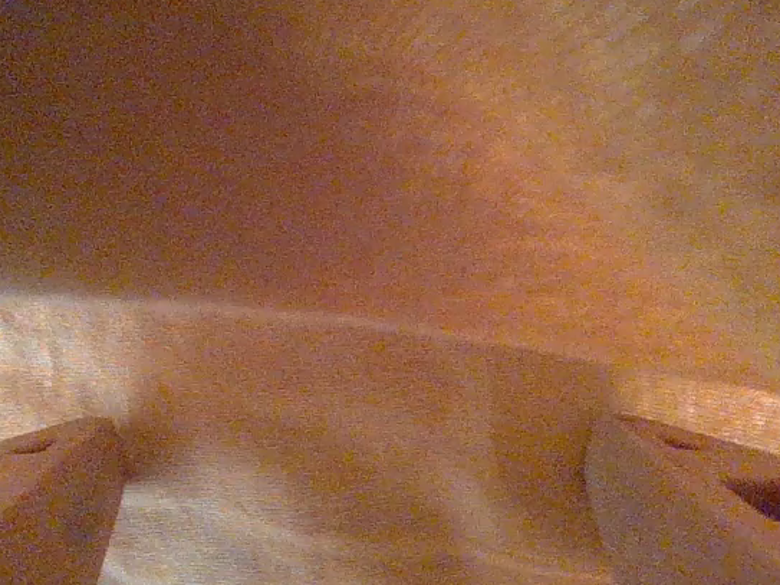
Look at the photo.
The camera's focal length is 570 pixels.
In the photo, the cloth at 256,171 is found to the left of the gripper.
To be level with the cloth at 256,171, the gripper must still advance 0.5 in.
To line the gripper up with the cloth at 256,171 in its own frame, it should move 0.6 in to the left and 1.7 in up.
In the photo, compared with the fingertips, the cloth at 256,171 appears higher.
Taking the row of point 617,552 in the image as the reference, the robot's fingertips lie above it.
